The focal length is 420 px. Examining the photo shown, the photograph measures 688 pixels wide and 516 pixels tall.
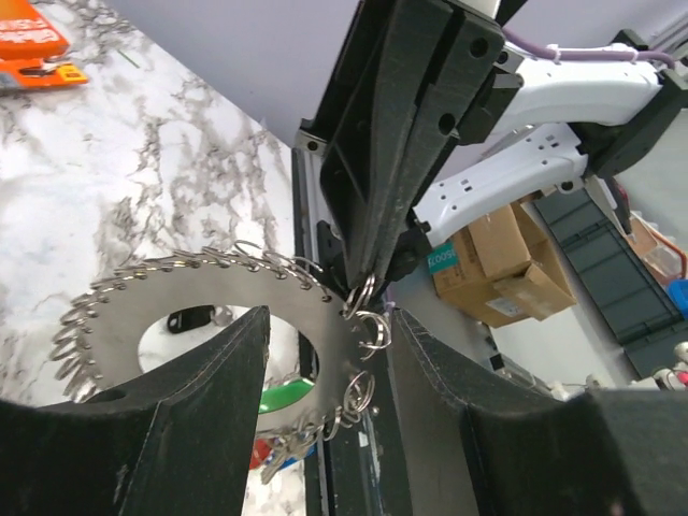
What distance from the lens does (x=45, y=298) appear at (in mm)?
283

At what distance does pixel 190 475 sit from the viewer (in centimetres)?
7.4

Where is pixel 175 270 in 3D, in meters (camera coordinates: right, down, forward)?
(-0.072, 0.003, 0.176)

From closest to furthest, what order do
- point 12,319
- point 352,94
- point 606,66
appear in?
1. point 352,94
2. point 12,319
3. point 606,66

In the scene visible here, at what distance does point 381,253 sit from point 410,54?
0.273 ft

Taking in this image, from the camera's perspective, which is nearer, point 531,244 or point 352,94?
point 352,94

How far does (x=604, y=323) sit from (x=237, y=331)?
253.3 cm

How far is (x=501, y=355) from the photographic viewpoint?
0.879m

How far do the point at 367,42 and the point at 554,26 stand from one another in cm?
59.6

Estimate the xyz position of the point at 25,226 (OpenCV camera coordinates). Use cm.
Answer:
(-23.1, -2.6, 29.9)

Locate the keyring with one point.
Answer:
(216, 312)

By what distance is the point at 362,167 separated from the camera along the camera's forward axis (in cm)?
20.0

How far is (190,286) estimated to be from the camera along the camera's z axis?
7.14 inches

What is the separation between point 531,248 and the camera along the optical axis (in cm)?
101.8

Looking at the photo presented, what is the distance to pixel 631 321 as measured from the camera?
2113 millimetres

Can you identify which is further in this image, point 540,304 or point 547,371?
point 547,371

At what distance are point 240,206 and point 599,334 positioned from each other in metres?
2.283

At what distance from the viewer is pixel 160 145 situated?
0.459 meters
